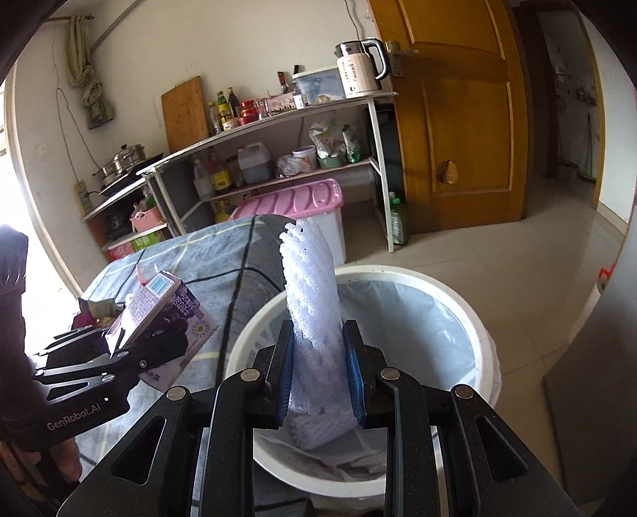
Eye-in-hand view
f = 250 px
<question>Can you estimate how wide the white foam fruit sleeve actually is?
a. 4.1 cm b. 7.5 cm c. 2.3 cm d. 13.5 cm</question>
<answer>c. 2.3 cm</answer>
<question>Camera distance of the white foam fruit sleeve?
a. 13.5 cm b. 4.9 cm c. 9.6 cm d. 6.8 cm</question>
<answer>c. 9.6 cm</answer>
